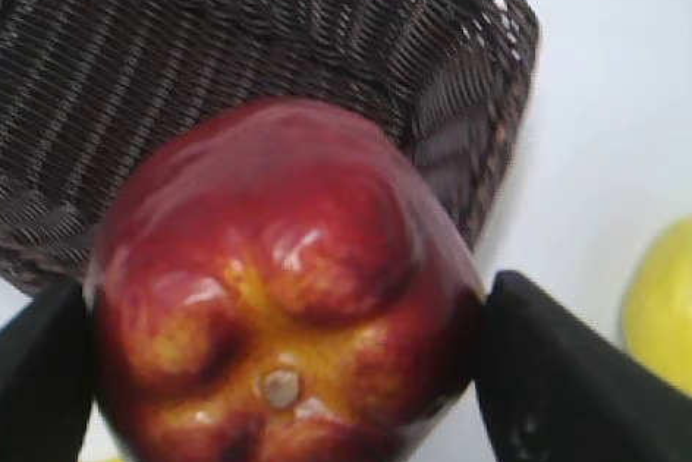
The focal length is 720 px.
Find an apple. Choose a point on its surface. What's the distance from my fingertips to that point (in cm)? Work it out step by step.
Where the fingertips would meet: at (289, 337), depth ≈ 12.1 cm
Apple: at (286, 317), depth ≈ 9.5 cm
Ahead = object depth - fingertip depth = 9.5 - 12.1 = -2.6 cm
Right of the fingertips ≈ 0.0 cm
Down from the fingertips ≈ -0.8 cm
Straight-line distance = √(ahead² + right² + down²) = √((-2.6)² + 0.0² + (-0.8)²) = 2.7 cm
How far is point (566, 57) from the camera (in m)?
0.35
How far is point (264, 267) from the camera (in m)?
0.09
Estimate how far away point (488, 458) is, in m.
0.33
